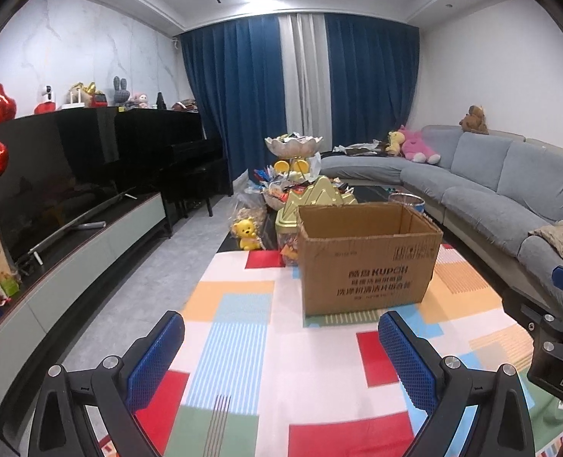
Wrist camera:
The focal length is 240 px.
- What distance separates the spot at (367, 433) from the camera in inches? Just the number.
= 7.2
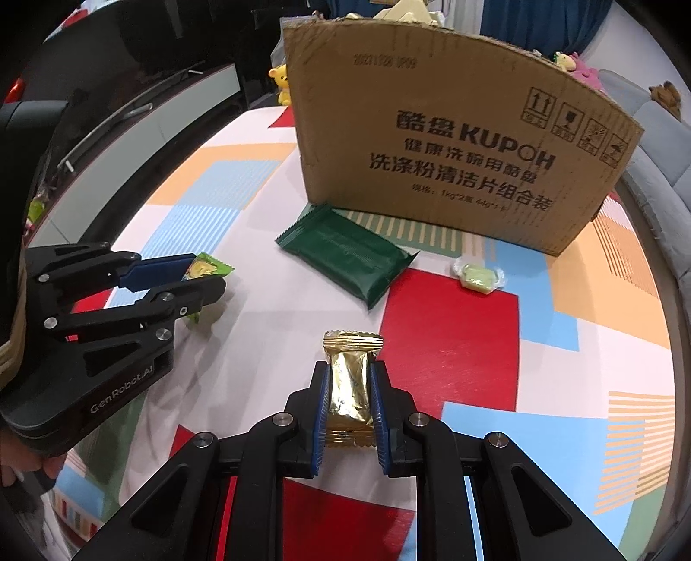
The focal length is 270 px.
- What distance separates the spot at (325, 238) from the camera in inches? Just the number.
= 7.4
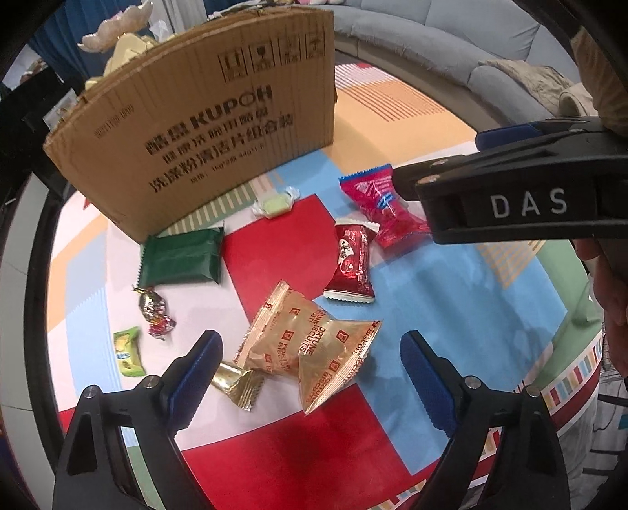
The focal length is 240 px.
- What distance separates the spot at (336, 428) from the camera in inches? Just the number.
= 5.3
